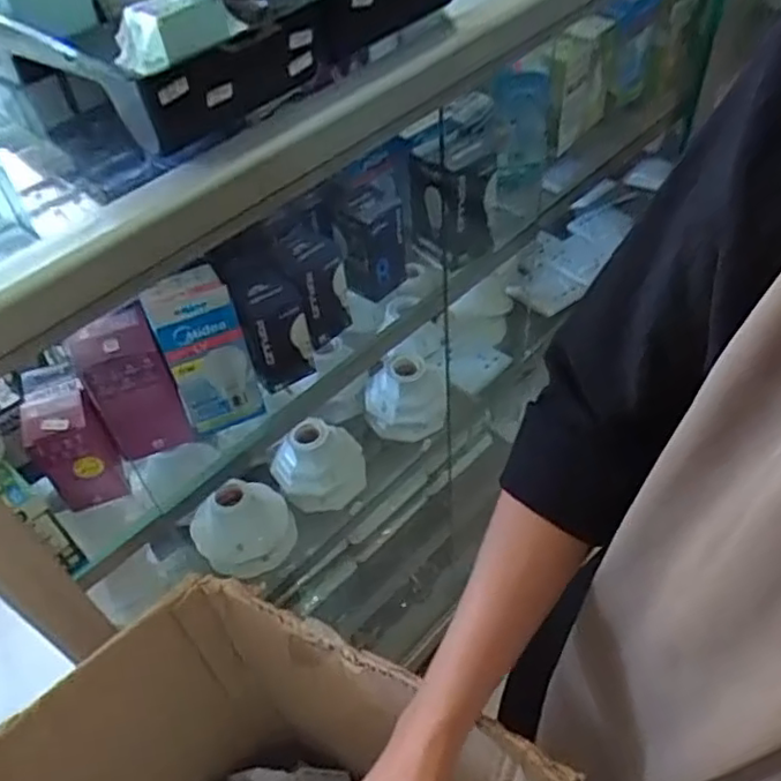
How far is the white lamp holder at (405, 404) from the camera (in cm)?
92.4
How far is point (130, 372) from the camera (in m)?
0.56
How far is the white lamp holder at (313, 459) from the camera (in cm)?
85.8
